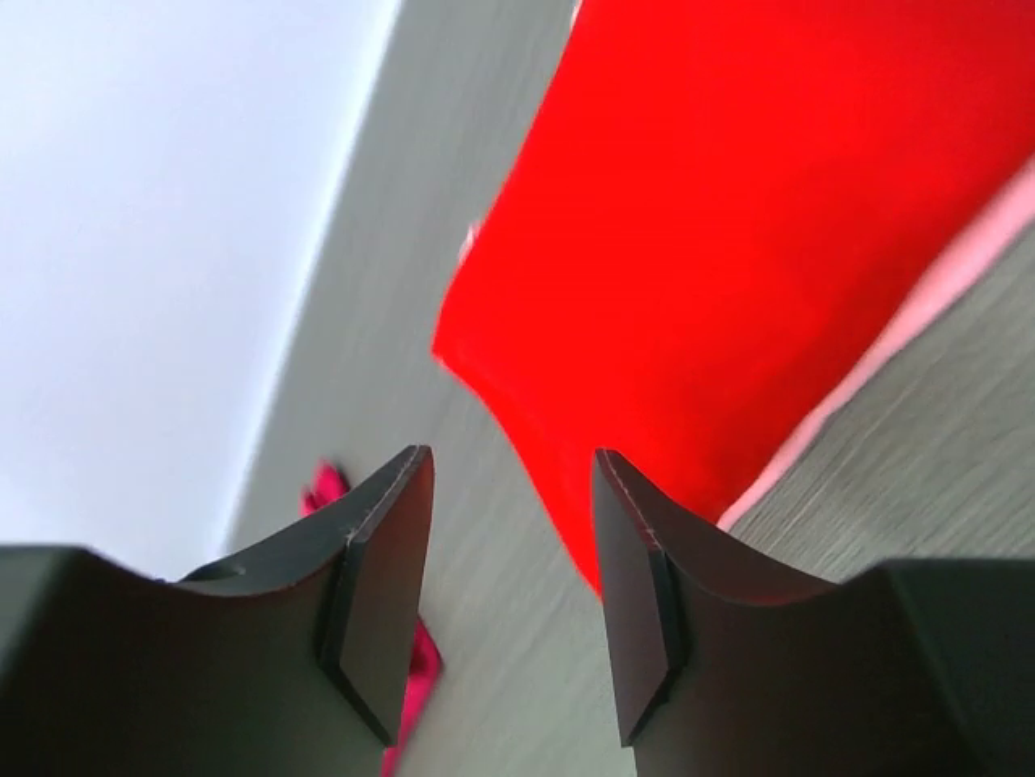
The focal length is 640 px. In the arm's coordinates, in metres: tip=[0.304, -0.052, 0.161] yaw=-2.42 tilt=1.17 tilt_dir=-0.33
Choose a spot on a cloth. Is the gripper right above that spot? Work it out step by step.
Cloth: pixel (659, 251)
Going straight down, the gripper lands at: (794, 449)
Gap right in the picture ≈ -0.041 m
Gap up in the picture ≈ 0.080 m
Picture right, in the arm's axes = (cos(yaw), sin(yaw)) = (cos(-2.42), sin(-2.42)) = (-0.751, -0.661)
Picture up, in the arm's axes = (-sin(yaw), cos(yaw)) = (0.661, -0.751)
Move = gap right · picture right + gap up · picture up = -0.041 · (-0.751, -0.661) + 0.080 · (0.661, -0.751) = (0.084, -0.033) m
Goal = tip + move = (0.304, -0.052) + (0.084, -0.033) = (0.388, -0.085) m
Length of the move = √(0.084² + (-0.033)²) = 0.090 m
Lined up (within 0.02 m)? 0.090 ≥ 0.02, so no
